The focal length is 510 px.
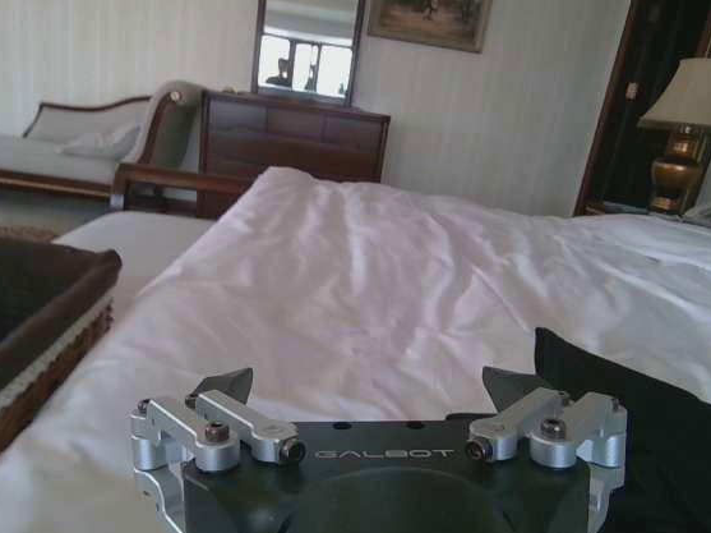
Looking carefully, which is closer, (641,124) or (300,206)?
(300,206)

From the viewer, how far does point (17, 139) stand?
3.078 meters

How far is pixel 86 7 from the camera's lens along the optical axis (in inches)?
127.37

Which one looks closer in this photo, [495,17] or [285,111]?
[285,111]

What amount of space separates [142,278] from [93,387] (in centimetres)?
81.3

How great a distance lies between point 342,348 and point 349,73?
10.620ft

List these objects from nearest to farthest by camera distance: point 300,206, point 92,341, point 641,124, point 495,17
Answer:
point 92,341, point 300,206, point 641,124, point 495,17

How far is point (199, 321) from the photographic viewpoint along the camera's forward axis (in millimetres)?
472

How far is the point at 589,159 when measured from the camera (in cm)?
370.8

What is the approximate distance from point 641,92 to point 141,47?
3.415 m

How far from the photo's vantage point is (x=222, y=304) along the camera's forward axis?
524mm

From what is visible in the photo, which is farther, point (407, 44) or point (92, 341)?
point (407, 44)

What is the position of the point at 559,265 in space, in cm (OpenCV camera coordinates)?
(41.4, -0.3, 103.4)

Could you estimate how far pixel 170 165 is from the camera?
10.676 feet

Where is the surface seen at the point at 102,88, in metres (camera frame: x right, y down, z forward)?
(-1.738, -1.221, 3.389)

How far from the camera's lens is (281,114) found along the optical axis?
308.5 cm

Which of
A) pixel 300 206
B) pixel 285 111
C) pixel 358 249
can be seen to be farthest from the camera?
pixel 285 111

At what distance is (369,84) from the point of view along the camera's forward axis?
11.568ft

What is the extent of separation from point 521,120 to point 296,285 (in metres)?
3.420

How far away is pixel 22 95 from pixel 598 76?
401.1cm

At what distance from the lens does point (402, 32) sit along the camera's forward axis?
343.8 cm

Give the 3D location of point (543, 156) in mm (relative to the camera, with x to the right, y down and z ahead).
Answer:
(1381, -811, 3743)

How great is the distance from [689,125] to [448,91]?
1.616 m
